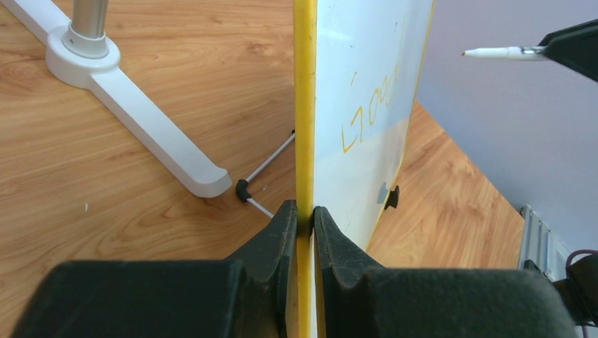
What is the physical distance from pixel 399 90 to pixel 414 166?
0.298 meters

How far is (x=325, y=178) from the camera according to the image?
141mm

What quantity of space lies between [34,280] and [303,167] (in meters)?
0.206

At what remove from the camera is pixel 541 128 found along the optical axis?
65.4 cm

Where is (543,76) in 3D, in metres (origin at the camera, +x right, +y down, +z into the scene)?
(0.495, -0.188, 0.623)

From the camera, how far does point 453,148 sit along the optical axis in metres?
0.685

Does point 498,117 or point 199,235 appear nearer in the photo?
point 199,235

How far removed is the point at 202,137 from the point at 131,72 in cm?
10.3

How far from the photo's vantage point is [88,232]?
238 mm

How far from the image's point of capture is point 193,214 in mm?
289

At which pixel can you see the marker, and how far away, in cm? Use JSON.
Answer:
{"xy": [504, 53], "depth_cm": 22.7}

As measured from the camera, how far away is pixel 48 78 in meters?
0.290

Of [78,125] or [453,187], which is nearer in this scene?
[78,125]

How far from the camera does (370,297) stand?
0.104 feet

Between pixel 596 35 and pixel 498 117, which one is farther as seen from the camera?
pixel 498 117

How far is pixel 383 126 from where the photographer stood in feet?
0.812

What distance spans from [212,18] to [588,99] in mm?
707

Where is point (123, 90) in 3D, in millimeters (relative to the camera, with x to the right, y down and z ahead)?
(-164, -74, 301)
